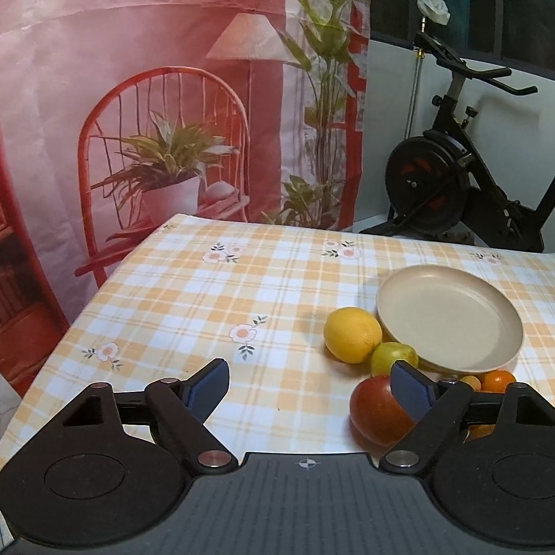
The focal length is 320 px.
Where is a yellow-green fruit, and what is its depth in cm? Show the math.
Location: (353, 332)
Opposite edges: (328, 315), (372, 351)
Size in pixels = √((372 − 328)² + (351 − 315)²) = 57 px
Physical size ≈ 5.7 cm
Depth = focal length × physical size / size in pixels = 320 × 5.7 / 57 = 32.0 cm
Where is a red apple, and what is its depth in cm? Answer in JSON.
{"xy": [377, 415], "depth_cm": 22.9}
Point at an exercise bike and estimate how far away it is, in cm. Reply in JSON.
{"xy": [429, 189], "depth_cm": 135.5}
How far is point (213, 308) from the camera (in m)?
0.394
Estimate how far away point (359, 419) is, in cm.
23.9
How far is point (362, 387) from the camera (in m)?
0.247
